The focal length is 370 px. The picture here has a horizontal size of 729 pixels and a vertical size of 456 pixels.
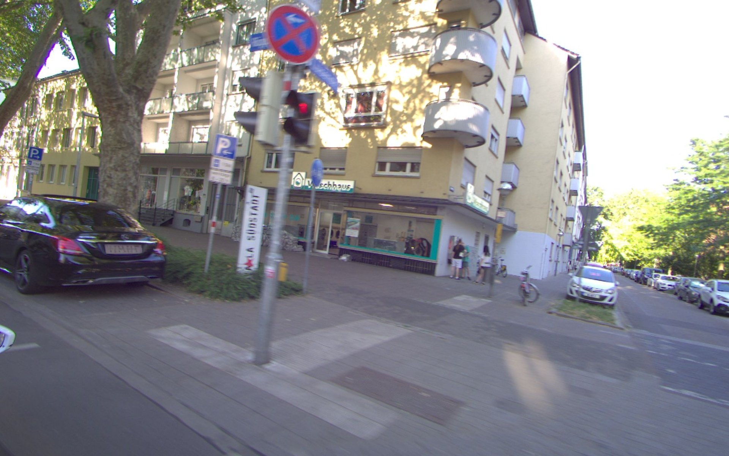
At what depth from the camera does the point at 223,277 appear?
23.4 ft

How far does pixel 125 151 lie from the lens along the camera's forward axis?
8.96 meters

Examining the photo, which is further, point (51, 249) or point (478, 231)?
point (478, 231)

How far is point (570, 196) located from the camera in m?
41.6

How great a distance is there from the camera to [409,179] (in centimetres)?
1702

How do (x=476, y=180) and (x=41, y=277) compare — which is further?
(x=476, y=180)

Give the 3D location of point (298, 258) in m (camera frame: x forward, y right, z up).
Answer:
(16.84, -3.03, -0.87)

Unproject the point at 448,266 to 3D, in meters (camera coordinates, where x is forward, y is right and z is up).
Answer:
(17.12, 3.76, -1.25)

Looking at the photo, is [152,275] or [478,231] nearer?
[152,275]

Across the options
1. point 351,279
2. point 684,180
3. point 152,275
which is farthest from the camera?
point 684,180

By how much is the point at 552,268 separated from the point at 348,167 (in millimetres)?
21955

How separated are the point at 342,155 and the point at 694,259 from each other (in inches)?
1841

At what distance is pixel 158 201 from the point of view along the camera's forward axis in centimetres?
2704

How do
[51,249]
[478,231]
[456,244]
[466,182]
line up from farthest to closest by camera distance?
1. [478,231]
2. [466,182]
3. [456,244]
4. [51,249]

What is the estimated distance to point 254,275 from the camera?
24.9 ft

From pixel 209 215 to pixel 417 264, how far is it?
1494 cm

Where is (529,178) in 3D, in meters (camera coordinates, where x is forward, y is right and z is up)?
(25.33, 11.07, 3.92)

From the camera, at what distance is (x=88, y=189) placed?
111 ft

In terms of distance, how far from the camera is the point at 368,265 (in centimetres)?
1759

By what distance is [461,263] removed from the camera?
633 inches

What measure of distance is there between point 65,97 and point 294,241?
33245 millimetres

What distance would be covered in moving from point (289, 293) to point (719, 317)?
66.6 feet

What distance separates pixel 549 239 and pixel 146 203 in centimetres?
3269
